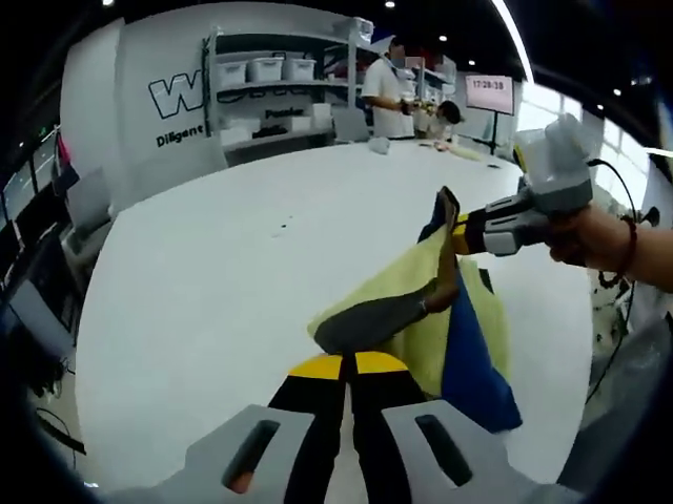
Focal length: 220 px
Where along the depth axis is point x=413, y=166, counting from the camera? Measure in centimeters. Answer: 79.6 cm
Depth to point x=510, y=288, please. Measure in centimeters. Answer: 27.0 cm
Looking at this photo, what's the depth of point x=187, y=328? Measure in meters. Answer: 0.233 m
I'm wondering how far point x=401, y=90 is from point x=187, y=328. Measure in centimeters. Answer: 172.7 cm
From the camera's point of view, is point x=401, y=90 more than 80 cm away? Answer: yes
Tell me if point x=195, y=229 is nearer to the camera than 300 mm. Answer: no
